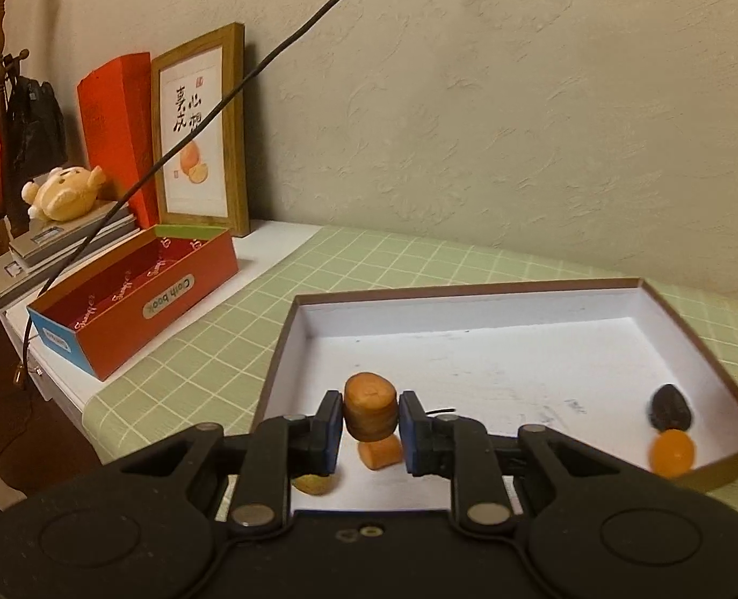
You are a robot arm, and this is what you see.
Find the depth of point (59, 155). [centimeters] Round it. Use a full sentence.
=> From the lens, point (59, 155) is about 86 centimeters away.
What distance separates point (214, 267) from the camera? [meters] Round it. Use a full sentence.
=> The camera is separated from point (214, 267) by 0.46 meters.
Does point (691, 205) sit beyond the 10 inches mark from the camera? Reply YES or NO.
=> YES
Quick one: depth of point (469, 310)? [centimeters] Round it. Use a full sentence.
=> The distance from the camera to point (469, 310) is 34 centimeters.
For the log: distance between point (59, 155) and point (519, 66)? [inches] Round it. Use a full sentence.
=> The distance separating point (59, 155) and point (519, 66) is roughly 47 inches.
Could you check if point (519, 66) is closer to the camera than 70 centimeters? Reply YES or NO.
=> YES
